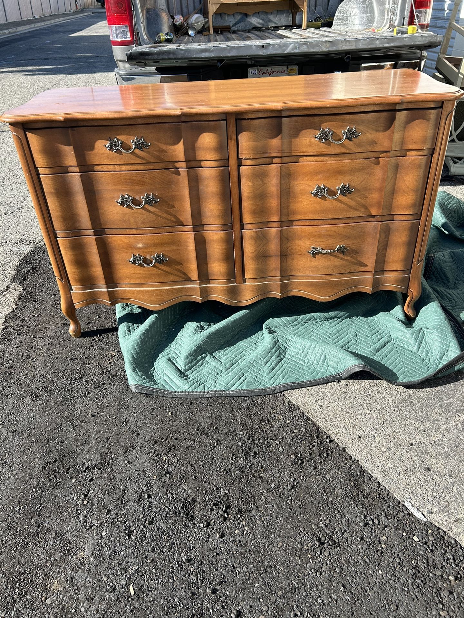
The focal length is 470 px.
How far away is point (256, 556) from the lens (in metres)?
1.60

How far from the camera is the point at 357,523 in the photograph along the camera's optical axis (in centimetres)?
168

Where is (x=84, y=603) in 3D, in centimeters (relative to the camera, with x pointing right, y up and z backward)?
(-47, -93, -149)

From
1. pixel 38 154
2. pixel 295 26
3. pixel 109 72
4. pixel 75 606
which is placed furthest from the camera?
pixel 109 72

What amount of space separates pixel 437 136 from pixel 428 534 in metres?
1.72

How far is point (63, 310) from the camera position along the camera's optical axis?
2.65 m

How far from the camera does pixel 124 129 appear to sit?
2180 millimetres

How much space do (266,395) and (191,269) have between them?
0.77 meters

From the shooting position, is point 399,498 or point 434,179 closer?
point 399,498

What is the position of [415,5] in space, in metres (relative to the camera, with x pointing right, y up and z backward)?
(1.51, 2.50, -3.87)

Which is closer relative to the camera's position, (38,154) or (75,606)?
(75,606)

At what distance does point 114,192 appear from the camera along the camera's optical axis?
91.3 inches

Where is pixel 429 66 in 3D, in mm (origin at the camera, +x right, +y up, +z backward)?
(2895, 3567, -6910)

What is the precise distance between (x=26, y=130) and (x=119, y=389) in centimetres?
130

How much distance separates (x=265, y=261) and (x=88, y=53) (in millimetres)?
15536

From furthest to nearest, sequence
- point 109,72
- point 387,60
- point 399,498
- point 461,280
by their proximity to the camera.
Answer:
1. point 109,72
2. point 387,60
3. point 461,280
4. point 399,498

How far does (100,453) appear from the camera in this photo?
2.03 metres

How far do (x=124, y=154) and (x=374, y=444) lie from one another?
1728mm

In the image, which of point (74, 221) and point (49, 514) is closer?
point (49, 514)

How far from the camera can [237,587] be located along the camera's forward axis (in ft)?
4.95

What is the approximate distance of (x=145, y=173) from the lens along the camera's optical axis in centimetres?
227

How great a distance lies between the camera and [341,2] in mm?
4816

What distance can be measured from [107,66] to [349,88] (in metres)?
12.2
